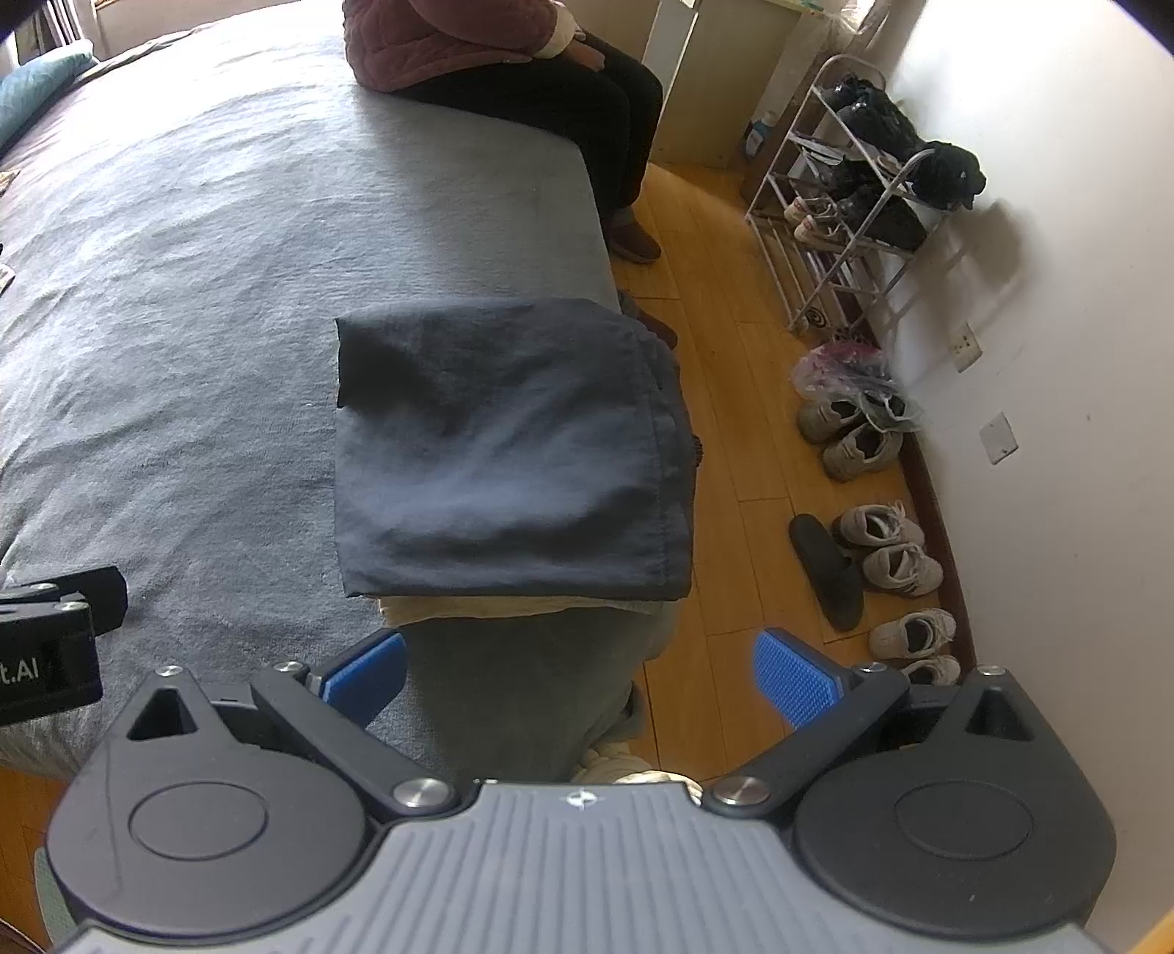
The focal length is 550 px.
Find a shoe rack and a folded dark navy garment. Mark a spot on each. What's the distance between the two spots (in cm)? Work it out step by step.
Shoe rack: at (859, 192), depth ≈ 91.8 cm
Folded dark navy garment: at (508, 448), depth ≈ 37.2 cm
Offset across the image ≈ 89.8 cm
Depth offset = 91.8 - 37.2 = 54.6 cm
Distance = √(offset across the image² + depth offset²) = √(89.8² + 54.6²) = 105.1 cm
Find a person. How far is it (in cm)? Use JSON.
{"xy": [508, 67], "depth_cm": 61.0}
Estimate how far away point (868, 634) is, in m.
0.999
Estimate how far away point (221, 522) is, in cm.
37.7
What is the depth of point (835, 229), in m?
1.115
